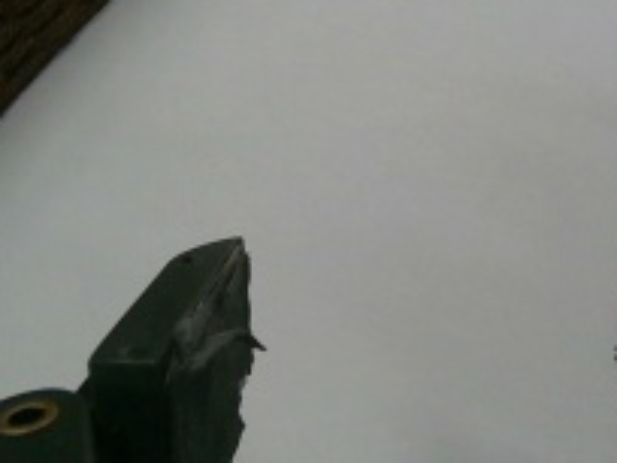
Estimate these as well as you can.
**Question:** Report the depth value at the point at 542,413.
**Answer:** It's roughly 16.8 centimetres from the lens.

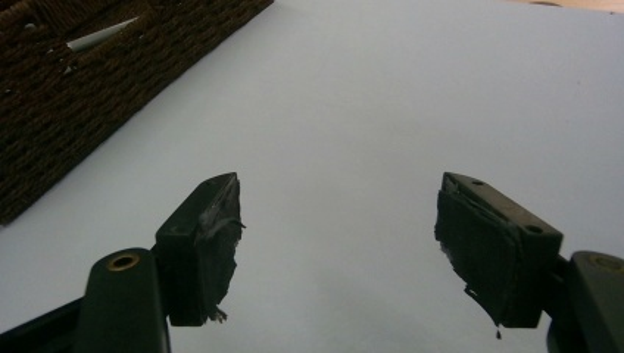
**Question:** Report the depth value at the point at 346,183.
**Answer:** It's roughly 22.5 centimetres from the lens.

